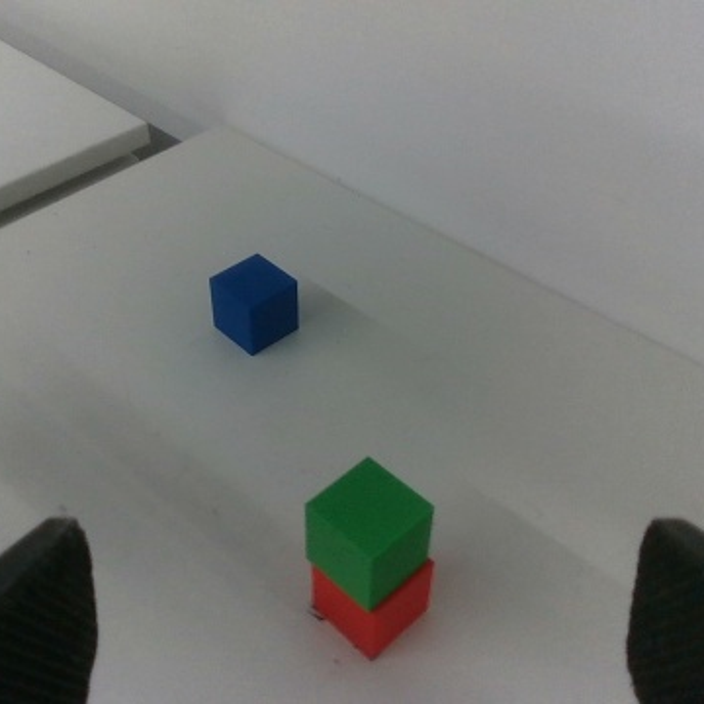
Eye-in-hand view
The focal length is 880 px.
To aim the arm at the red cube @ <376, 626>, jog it 3 centimeters to the right and 23 centimeters down.
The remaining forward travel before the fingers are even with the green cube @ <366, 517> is 30 centimeters.
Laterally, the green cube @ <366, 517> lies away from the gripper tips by 2 centimeters to the right.
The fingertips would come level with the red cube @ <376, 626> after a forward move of 30 centimeters.
